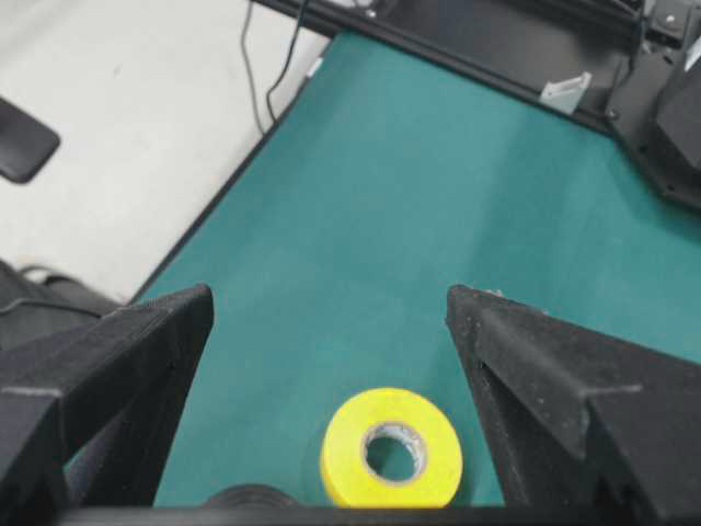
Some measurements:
Operator: Okay, the spot at (157, 286) versus the spot at (273, 57): which one's closer to the camera?
a) the spot at (157, 286)
b) the spot at (273, 57)
Robot: a)
Operator: what is distance of the spot at (444, 328) to the camera
a) 169 centimeters
b) 67 centimeters
c) 43 centimeters
d) 107 centimeters
Robot: c)
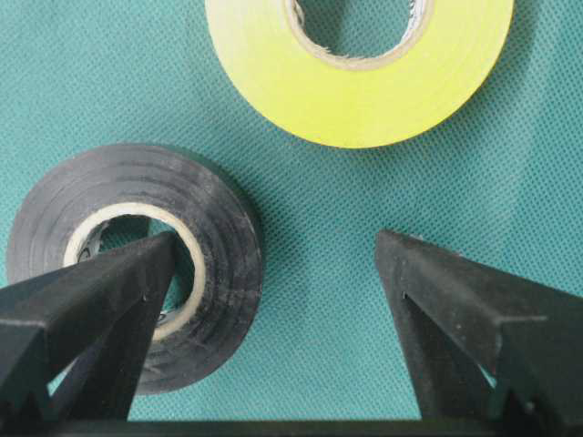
Operator: what is distance of the spot at (356, 356) to the camera
a) 29 centimeters
b) 17 centimeters
Robot: b)
